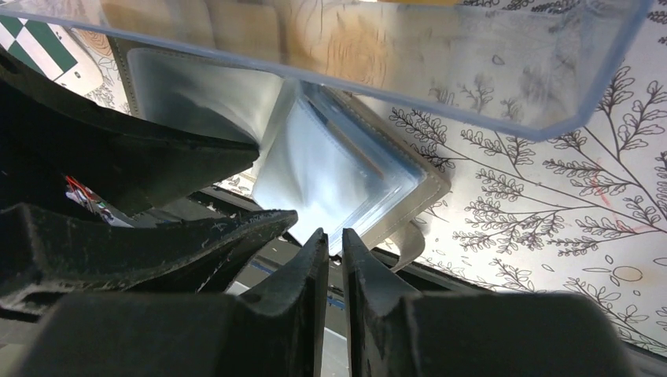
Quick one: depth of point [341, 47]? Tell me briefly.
0.136 meters.
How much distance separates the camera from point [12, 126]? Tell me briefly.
Roughly 0.114 meters.
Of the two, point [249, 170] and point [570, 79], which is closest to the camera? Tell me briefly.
Point [570, 79] is nearer.
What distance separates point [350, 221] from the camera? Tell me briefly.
Point [350, 221] sits about 0.176 meters away.
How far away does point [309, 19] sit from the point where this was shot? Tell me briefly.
Its depth is about 0.135 meters.
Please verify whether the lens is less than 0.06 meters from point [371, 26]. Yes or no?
no
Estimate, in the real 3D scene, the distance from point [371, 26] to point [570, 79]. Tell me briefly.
I'd say 0.068 meters.
